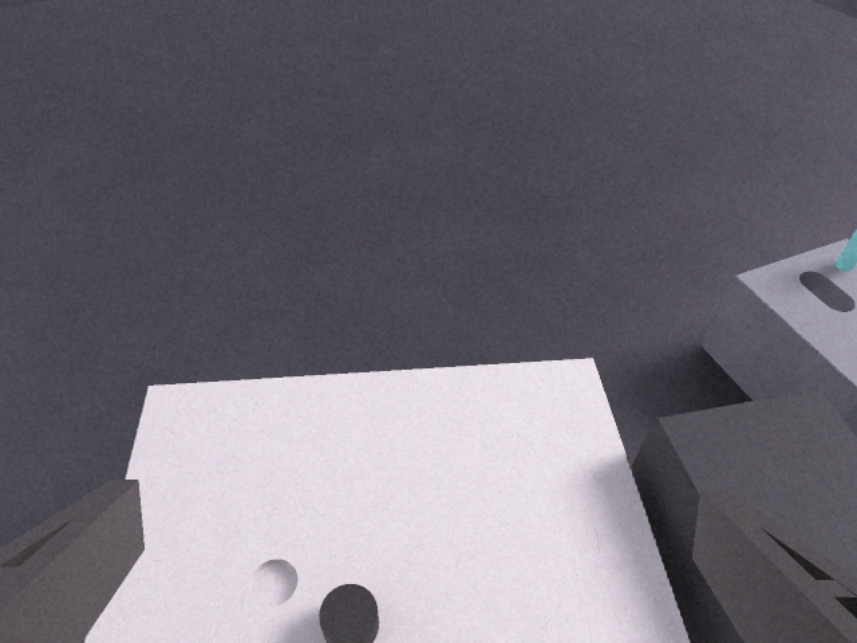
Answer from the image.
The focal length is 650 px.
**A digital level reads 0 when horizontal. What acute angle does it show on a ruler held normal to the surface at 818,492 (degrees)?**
90 degrees

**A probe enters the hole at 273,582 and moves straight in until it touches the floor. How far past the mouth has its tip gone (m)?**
0.003 meters

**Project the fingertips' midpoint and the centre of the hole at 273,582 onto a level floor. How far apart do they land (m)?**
0.055 meters

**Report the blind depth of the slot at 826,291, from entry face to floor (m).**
0.009 meters

